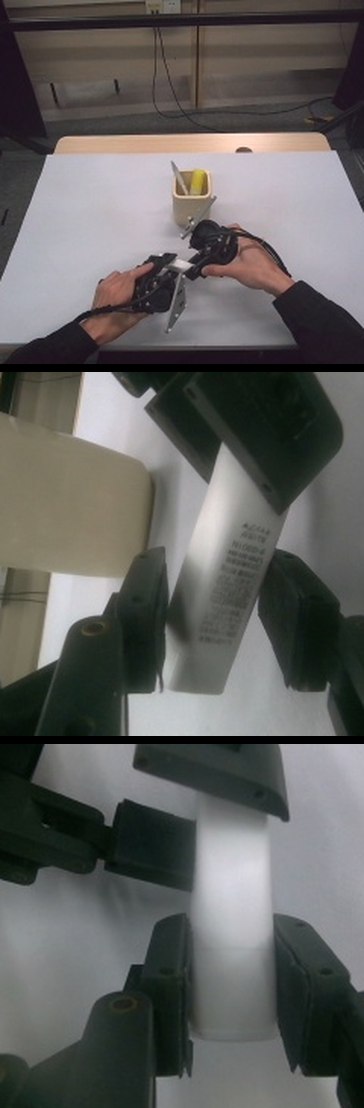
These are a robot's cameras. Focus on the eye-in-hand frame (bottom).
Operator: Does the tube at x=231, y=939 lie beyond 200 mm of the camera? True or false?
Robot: false
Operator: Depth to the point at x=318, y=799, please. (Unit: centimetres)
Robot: 14.1
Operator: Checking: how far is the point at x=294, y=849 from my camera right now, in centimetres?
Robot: 14.0
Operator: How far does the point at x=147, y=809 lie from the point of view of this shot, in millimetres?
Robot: 119
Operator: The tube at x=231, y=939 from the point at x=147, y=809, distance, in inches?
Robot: 2.5
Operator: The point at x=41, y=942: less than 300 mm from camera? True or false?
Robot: true
